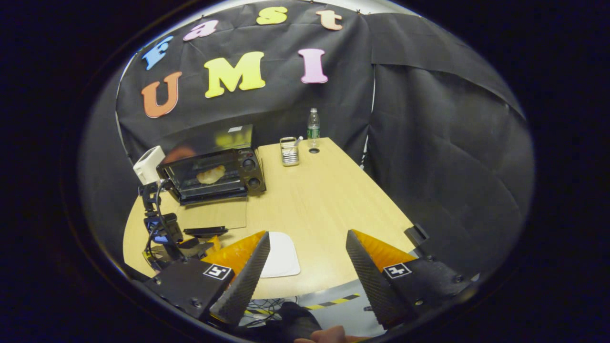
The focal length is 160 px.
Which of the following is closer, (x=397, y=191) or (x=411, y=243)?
(x=411, y=243)

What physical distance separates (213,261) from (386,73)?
1169 mm

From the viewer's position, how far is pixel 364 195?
1.541ft

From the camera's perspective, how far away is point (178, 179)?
387mm

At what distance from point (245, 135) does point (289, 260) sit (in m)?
0.42

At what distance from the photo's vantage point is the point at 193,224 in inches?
14.18

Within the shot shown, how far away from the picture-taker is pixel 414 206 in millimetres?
764

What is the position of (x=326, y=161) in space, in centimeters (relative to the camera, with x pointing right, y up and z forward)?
(8.9, 6.5, 65.0)

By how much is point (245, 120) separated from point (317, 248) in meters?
0.80

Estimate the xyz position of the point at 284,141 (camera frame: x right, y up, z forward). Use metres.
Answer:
(-0.090, 0.164, 0.647)

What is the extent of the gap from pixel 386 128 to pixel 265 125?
2.524ft

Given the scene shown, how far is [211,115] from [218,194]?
0.56m

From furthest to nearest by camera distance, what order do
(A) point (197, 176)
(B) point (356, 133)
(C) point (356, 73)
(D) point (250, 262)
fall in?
(B) point (356, 133) > (C) point (356, 73) > (A) point (197, 176) > (D) point (250, 262)

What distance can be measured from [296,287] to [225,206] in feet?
1.15

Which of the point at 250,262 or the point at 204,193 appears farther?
the point at 204,193

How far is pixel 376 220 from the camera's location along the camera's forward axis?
1.256 ft

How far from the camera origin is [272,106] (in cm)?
76.7

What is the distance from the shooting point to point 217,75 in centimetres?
55.2

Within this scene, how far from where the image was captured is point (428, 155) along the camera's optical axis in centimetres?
61.8

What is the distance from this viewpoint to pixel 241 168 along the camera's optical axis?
416 millimetres

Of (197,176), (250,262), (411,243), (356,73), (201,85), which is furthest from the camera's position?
(356,73)

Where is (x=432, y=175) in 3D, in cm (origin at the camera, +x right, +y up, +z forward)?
(69.2, 0.0, 61.2)

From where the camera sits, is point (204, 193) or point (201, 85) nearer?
point (204, 193)
